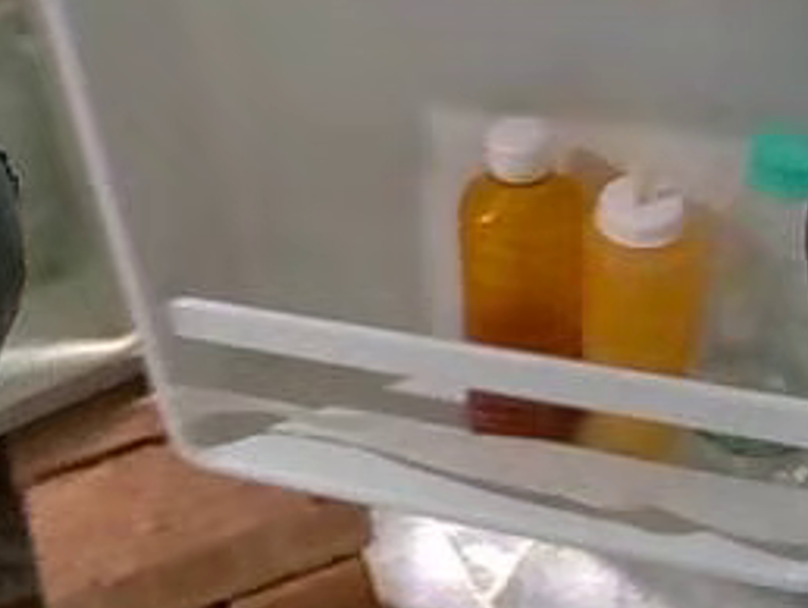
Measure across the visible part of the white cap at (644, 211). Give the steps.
True span ≈ 3.8 cm
Edges: (596, 211), (684, 211)
Span in pixels = 684 - 596 = 88 px
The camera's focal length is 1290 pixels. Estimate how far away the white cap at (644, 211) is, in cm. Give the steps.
Depth = focal length · true span / span in pixels = 1290 · 3.8 / 88 = 55.7 cm
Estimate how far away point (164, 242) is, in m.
0.627
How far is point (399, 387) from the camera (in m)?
0.666
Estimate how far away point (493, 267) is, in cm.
61.8
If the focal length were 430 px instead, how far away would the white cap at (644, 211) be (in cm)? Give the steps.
Depth = focal length · true span / span in pixels = 430 · 3.8 / 88 = 18.6 cm
